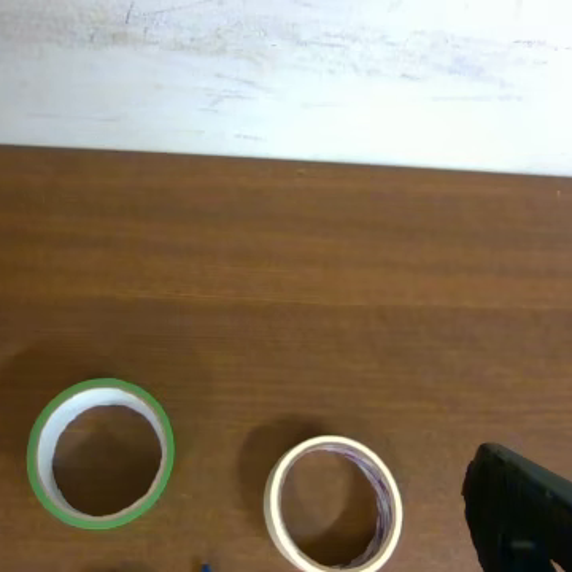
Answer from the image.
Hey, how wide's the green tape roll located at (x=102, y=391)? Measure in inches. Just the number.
3.5
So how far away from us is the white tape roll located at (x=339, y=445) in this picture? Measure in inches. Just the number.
14.3
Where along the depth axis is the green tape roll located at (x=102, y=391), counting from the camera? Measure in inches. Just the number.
13.1
